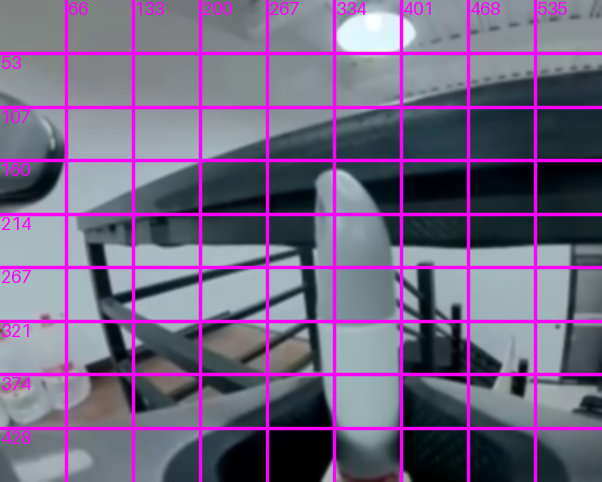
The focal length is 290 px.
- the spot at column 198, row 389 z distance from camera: 94 centimetres
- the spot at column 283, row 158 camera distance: 17 centimetres
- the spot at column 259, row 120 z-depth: 269 centimetres
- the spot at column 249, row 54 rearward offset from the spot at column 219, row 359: 216 centimetres
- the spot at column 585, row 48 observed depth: 224 centimetres
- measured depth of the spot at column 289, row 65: 291 centimetres
